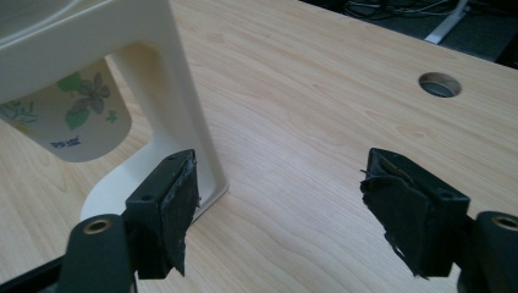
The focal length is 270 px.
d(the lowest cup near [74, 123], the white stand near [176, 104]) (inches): 2.2
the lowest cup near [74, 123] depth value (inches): 5.5
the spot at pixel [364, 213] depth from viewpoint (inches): 9.4
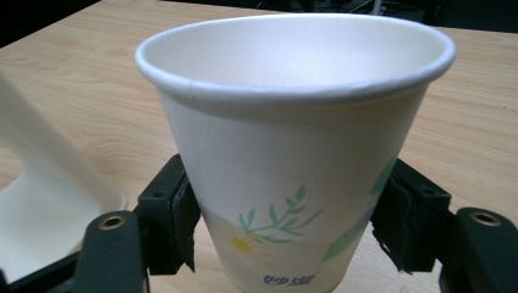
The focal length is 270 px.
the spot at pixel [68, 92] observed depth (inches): 13.0
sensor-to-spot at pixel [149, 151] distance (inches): 9.5
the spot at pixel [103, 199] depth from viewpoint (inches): 7.3
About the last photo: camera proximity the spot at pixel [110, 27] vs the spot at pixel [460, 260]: spot at pixel [460, 260]
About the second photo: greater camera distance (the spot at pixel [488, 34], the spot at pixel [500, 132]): spot at pixel [488, 34]
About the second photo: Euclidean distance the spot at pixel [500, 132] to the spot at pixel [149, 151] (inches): 11.7
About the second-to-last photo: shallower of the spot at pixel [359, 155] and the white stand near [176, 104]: white stand near [176, 104]
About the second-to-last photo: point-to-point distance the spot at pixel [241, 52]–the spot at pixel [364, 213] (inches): 11.3
